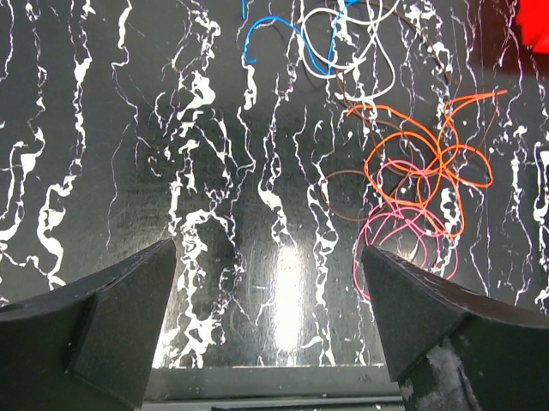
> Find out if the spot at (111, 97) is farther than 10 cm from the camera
yes
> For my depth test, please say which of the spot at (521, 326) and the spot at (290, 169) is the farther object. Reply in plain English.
The spot at (290, 169) is farther.
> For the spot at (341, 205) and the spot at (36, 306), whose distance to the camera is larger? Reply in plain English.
It's the spot at (341, 205).
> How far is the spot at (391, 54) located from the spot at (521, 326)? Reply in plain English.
They're about 42.2 cm apart.
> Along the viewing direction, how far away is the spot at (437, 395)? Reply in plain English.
The camera is 8.6 cm from the spot at (437, 395).
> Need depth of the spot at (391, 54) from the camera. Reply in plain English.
It's 41.1 cm away.
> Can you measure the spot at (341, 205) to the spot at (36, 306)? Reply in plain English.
My estimate is 33.0 cm.
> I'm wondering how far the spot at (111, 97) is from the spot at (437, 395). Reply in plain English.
I get 37.8 cm.
